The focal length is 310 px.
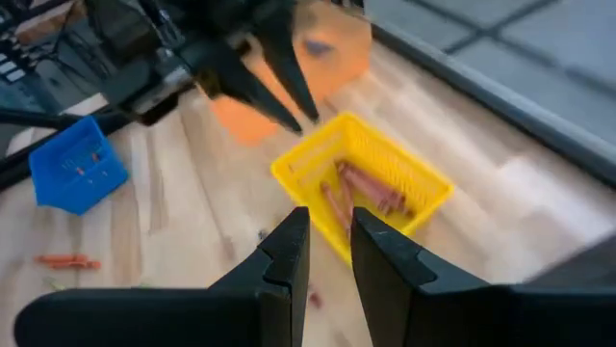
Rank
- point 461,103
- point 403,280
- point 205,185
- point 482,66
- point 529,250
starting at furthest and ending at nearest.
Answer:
point 482,66
point 205,185
point 461,103
point 529,250
point 403,280

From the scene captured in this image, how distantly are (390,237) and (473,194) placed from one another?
0.28 meters

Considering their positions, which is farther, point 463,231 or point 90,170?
point 90,170

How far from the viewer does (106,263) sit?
396 millimetres

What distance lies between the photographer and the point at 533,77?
4.844 feet

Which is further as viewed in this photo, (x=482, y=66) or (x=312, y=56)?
(x=482, y=66)

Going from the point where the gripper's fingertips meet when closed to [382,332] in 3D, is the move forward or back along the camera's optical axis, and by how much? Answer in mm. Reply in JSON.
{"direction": "back", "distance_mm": 32}

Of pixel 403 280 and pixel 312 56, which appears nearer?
pixel 403 280

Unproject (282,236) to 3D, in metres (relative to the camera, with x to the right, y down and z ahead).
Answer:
(-0.006, 0.017, 0.081)

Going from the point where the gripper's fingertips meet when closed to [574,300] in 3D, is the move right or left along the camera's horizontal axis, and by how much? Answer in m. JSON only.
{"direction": "right", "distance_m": 0.020}

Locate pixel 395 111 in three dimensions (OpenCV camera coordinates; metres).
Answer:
(0.119, -0.079, 0.417)

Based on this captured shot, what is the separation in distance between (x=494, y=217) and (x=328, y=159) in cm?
18.0

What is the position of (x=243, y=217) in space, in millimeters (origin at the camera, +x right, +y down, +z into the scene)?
(-75, 56, 380)

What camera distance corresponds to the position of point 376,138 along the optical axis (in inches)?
12.93

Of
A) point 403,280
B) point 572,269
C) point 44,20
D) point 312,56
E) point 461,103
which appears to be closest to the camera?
point 403,280

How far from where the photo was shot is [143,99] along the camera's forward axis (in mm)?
198

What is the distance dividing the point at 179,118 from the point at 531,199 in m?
0.52

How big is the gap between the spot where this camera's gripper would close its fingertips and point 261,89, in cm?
12.9

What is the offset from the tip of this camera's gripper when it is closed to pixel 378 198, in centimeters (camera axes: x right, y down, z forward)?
(6.7, 1.0, 22.4)

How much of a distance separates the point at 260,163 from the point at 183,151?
0.478 feet

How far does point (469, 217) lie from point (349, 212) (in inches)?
4.59

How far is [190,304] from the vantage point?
3.4 centimetres

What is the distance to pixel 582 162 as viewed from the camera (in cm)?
29.3

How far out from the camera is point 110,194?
47.8 cm

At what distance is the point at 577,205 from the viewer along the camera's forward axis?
0.28 metres

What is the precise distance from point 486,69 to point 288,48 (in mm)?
1726

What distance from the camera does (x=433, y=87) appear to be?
424 millimetres
